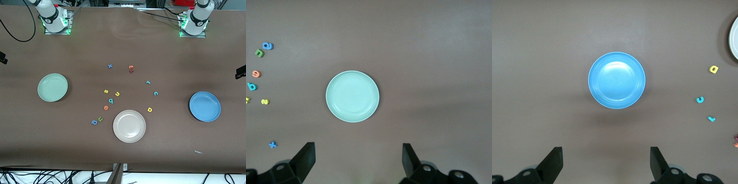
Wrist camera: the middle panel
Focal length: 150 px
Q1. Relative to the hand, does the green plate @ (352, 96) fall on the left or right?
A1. left

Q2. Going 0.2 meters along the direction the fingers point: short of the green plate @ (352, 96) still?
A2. yes

